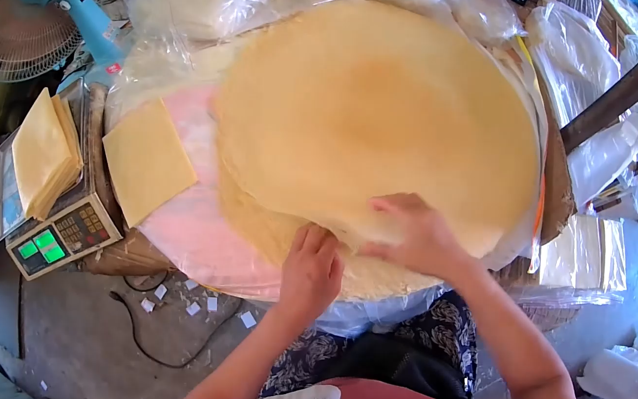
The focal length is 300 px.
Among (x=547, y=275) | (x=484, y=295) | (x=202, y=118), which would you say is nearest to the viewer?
(x=484, y=295)

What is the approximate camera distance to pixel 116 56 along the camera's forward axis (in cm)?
49.5

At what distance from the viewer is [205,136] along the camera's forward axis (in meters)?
0.455

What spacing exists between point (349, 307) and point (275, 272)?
12.3 centimetres

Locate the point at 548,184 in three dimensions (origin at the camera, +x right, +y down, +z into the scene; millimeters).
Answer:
(422, -36, 439)

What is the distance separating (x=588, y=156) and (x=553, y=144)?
3.65 inches

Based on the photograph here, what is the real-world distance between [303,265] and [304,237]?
4.1 cm

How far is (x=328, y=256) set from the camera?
1.164ft

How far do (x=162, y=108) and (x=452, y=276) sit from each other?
0.510 meters

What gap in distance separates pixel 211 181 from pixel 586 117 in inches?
26.42

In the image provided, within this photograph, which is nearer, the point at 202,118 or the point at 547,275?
the point at 202,118

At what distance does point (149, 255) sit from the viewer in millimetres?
452

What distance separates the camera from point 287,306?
340 millimetres

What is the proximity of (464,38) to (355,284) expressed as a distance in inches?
22.72

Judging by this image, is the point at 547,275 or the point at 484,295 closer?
the point at 484,295

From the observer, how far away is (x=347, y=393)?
1.083 feet

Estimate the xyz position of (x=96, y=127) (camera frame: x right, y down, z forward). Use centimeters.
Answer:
(-41.1, -14.1, 43.4)

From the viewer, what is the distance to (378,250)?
34.5 cm

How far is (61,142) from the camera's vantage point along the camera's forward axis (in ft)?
1.115

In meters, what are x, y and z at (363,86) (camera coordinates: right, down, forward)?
(0.076, -0.197, 0.495)

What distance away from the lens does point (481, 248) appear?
0.431m

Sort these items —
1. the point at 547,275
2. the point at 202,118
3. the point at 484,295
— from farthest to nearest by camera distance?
1. the point at 547,275
2. the point at 202,118
3. the point at 484,295
